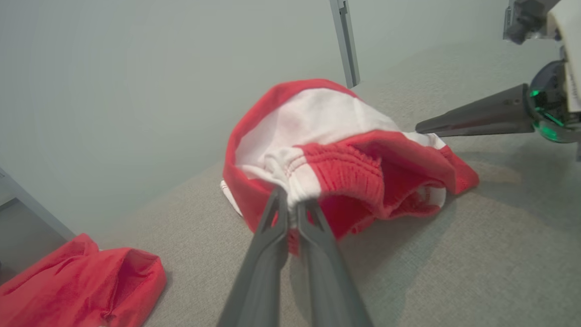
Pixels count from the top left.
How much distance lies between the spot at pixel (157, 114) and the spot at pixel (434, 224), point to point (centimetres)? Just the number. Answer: 65.5
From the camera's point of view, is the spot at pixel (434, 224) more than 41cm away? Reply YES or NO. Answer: NO
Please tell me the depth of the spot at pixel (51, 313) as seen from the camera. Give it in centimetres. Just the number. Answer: 20.1
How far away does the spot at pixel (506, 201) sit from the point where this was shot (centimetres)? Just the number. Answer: 20.0
